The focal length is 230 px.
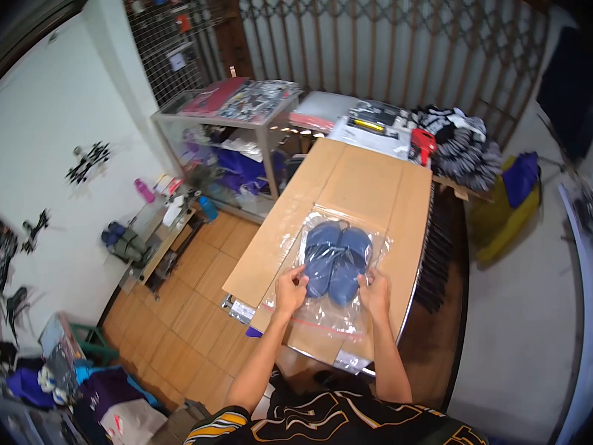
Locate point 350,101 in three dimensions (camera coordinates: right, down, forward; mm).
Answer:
(301, -669, 1104)

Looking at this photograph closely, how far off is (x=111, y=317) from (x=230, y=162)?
1773 millimetres

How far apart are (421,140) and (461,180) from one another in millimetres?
268

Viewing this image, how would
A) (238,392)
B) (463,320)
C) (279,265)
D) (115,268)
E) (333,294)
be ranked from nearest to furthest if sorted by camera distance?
(238,392)
(333,294)
(279,265)
(463,320)
(115,268)

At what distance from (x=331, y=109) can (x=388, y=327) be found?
1015 mm

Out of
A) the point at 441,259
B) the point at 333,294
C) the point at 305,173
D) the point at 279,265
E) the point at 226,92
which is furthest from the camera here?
the point at 226,92

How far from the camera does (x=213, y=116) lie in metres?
1.013

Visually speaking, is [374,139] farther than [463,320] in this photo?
No

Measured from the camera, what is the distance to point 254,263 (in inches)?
26.60

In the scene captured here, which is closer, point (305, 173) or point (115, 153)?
point (305, 173)

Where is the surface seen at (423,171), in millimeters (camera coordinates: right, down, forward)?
(497, -203, 778)

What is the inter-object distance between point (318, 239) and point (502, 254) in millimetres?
1454

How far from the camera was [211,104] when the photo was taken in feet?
3.410

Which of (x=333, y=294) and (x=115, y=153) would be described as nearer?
(x=333, y=294)

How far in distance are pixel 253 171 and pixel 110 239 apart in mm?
1167

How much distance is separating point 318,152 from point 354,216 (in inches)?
12.53

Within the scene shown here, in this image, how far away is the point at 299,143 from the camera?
55.70 inches

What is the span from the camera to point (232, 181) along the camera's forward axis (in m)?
1.630

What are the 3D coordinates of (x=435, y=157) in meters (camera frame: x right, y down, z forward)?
(0.638, -0.299, 0.876)

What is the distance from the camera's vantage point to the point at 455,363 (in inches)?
41.58

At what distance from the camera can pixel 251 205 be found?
174.7 cm

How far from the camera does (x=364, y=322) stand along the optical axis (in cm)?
52.5

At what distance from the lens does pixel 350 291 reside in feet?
1.849
